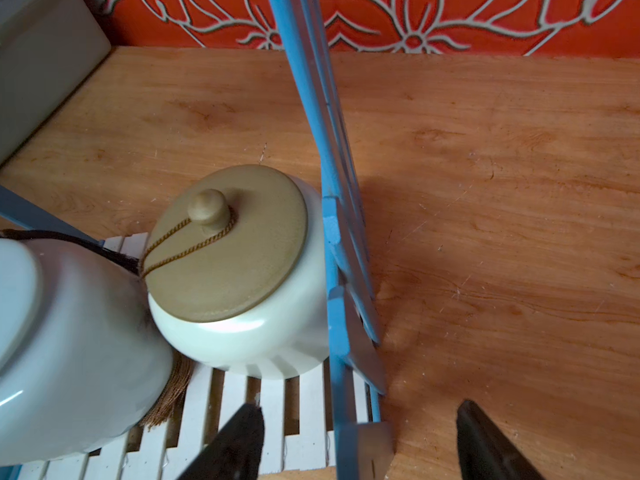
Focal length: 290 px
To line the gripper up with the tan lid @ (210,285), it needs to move 3.1 inches to the left.
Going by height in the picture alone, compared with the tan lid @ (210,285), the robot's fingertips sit lower.
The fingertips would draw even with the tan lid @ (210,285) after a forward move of 2.7 inches.
